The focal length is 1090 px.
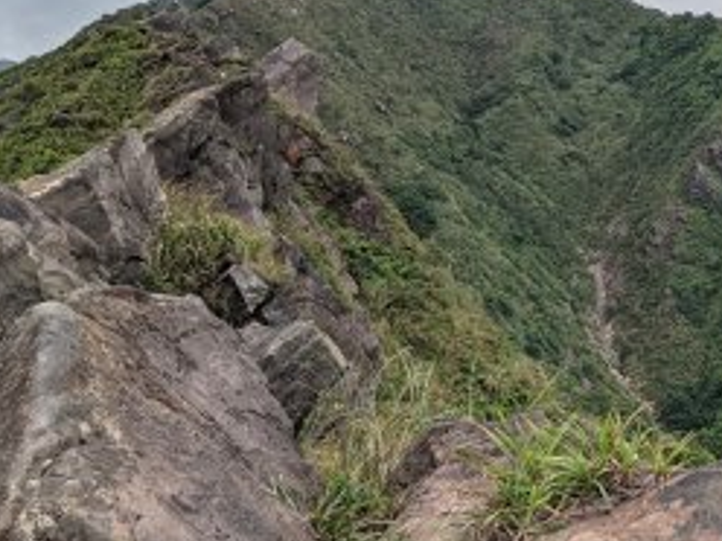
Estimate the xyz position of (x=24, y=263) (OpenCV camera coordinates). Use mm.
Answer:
(-2604, -61, 9094)

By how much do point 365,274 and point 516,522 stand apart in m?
26.9

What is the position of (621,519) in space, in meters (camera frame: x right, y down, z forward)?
(1.48, 1.42, 6.08)

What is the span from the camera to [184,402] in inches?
257

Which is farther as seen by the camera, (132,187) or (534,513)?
(132,187)

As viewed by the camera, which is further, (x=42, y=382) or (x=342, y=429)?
(x=342, y=429)

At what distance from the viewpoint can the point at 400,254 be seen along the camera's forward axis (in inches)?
1461

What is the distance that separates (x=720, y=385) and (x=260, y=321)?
68448 mm

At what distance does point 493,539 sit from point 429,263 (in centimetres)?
3385

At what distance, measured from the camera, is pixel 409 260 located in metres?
36.9

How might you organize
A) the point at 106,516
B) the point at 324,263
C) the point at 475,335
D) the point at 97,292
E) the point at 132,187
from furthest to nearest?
the point at 475,335
the point at 324,263
the point at 132,187
the point at 97,292
the point at 106,516

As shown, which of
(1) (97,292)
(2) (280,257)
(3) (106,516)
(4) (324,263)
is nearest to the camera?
(3) (106,516)

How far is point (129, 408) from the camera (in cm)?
594

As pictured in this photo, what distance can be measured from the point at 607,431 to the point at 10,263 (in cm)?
498

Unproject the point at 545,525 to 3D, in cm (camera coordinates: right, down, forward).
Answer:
(107, 146, 620)

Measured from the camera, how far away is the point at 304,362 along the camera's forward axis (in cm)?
1006

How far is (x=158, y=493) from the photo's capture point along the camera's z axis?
5428 millimetres

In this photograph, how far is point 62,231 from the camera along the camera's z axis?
11.4 metres

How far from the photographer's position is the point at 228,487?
5.96 metres

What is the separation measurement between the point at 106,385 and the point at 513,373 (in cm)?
2379

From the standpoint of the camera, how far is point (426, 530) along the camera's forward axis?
6.59 meters

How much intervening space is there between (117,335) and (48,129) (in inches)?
919

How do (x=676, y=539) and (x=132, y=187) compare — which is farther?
(x=132, y=187)
